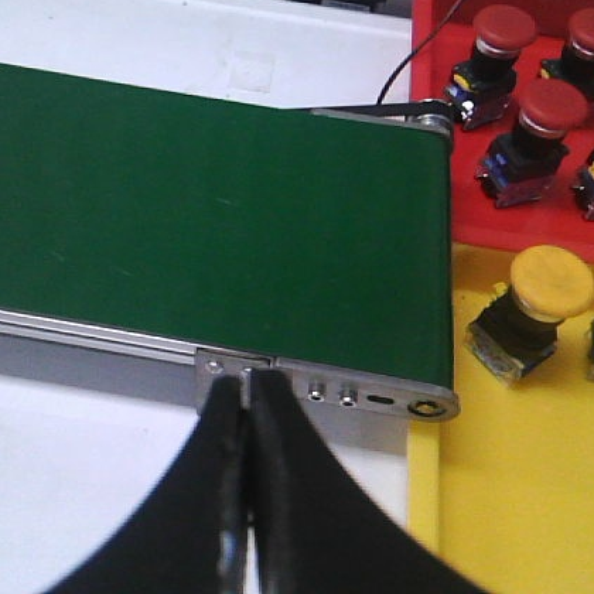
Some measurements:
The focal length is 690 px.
Input: Which of the gripper's sides, left or right, faces away from the yellow button at pixel (553,283) from the wrist camera's view?
[1] right
[2] left
Output: [2] left
Input: Were the photo reflected across its horizontal midline, where would the yellow tray at pixel (560,484) end up, right or left?
[1] left
[2] right
Output: [2] right
Input: To put the yellow tray at pixel (560,484) at the image centre by sliding the object itself, should it move right or left?
[1] left
[2] right
Output: [1] left
Input: Could the gripper sweep through the whole left half of the photo and hit the yellow button at pixel (553,283)?
[1] yes
[2] no
Output: [2] no
